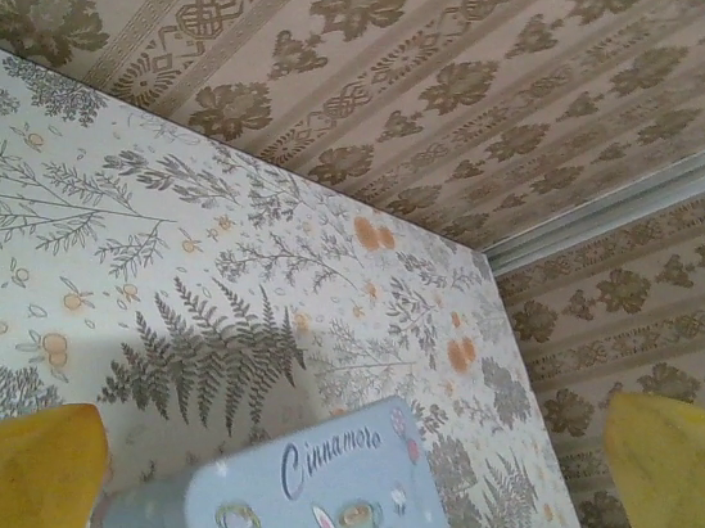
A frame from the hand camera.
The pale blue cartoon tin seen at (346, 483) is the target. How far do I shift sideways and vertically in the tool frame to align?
0.1 cm left and 14.6 cm down
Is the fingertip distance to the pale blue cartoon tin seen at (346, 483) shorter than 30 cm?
Yes
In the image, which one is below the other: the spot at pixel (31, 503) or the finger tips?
The spot at pixel (31, 503)
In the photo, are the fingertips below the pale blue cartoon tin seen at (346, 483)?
No
